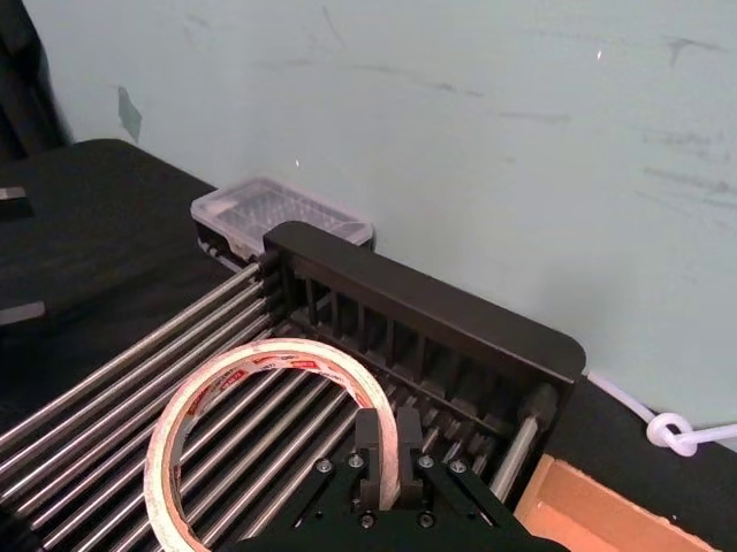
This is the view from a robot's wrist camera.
Judging by depth only, is the white tape at [230, 375] nearer to the viewer than the surface at [461, 123]?
yes
How far away from the viewer does the surface at [597, 389] sit? Round it.
0.32 meters
From this vantage point, how far off is the surface at [130, 199]? Round it.
0.54 meters
